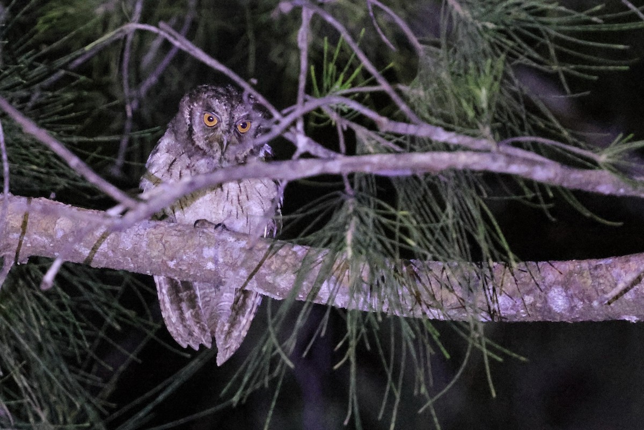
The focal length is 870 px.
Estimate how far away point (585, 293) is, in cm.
47.3
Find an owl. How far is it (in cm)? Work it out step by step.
Position in the image: (223, 205)
Opposite edges: (216, 87), (218, 364)
Size in the image = √((218 - 216)² + (364 - 87)²) = 277 px
Real size ≈ 20.0 cm
Distance from the camera = focal length · real size / size in the image = 870 · 20.0 / 277 = 62.8 cm
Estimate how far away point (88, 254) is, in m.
0.51
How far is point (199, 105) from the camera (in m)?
0.63
